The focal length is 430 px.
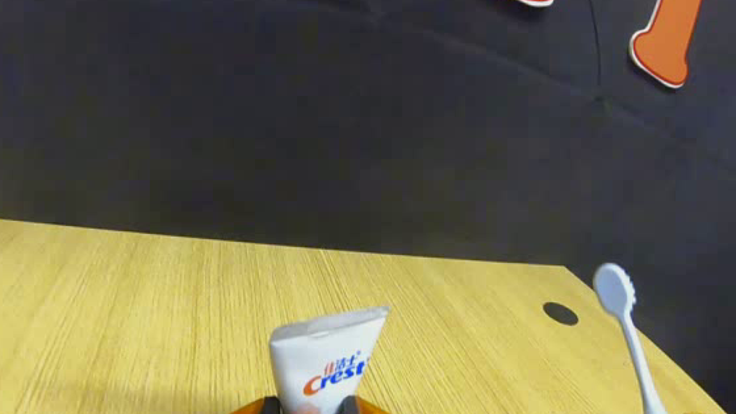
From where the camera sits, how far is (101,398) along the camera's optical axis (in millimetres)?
209

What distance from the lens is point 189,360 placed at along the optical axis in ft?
0.89

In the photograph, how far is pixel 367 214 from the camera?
0.45 m

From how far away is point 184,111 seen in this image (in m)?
0.35

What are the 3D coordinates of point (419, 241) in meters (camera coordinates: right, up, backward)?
(0.061, -0.044, -0.485)

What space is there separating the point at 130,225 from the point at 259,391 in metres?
0.25

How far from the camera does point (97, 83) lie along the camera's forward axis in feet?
1.02

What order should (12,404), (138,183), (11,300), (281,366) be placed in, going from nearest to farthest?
(281,366) → (12,404) → (11,300) → (138,183)

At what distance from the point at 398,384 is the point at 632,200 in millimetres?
466

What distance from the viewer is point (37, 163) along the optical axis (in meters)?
0.33

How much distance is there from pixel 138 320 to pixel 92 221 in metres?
0.16

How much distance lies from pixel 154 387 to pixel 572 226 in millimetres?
538

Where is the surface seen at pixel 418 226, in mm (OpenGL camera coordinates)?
(58, -25, -476)

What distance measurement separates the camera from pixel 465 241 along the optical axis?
505 millimetres

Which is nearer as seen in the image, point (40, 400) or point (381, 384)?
point (40, 400)

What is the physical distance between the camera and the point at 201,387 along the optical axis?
252 millimetres

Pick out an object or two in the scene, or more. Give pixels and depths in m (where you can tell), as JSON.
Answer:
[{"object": "toothbrush", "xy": [638, 358]}, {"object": "white toothpaste tube", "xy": [329, 366]}, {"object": "desktop", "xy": [1, 377], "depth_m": 0.184}]

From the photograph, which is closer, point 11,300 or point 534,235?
point 11,300
